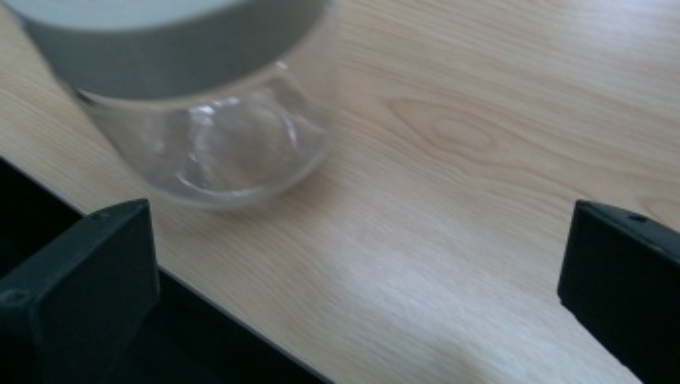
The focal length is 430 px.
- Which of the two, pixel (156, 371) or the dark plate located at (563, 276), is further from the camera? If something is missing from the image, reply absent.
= absent
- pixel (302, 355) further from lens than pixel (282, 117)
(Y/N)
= N
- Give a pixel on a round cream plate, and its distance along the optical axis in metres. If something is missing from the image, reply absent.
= absent
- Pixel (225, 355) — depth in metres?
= 0.131
